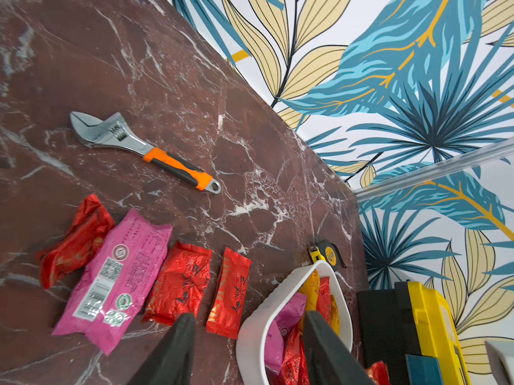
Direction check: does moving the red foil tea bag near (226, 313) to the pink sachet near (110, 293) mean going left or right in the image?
left
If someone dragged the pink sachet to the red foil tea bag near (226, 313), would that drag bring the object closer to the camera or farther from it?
farther
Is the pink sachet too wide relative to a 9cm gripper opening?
no
